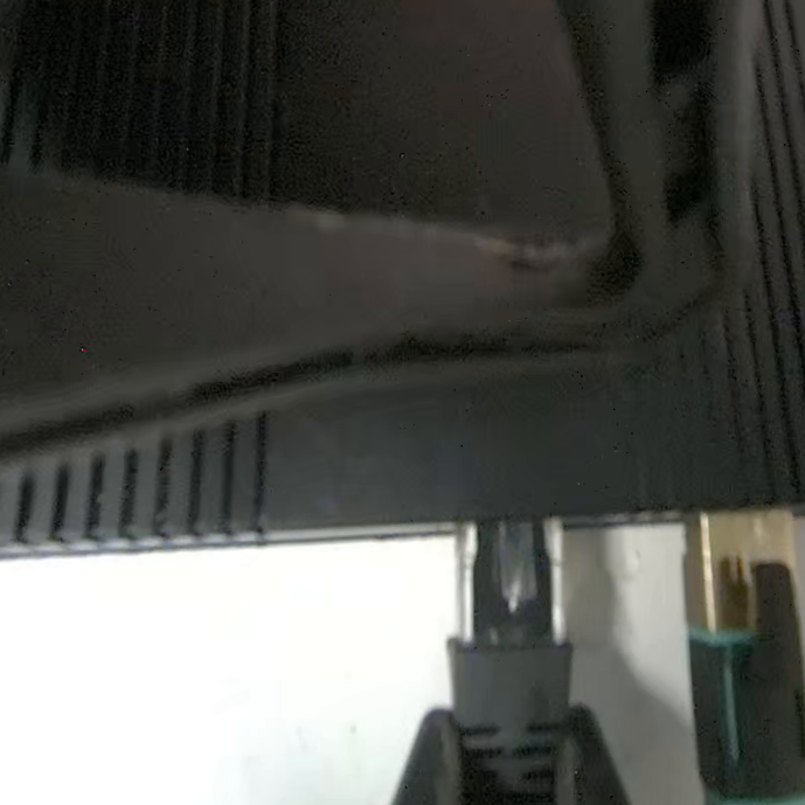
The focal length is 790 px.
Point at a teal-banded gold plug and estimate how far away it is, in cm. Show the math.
Position in the image: (741, 602)
Endpoints: (693, 690), (804, 681)
Span in the image = √((804 − 693)² + (690 − 681)²) = 111 px
Actual span ≈ 1.3 cm
Distance from the camera = focal length × actual span ÷ span in the image = 790 × 1.3 ÷ 111 = 9.3 cm
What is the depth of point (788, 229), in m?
0.10
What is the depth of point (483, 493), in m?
0.09
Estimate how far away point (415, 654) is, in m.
0.10
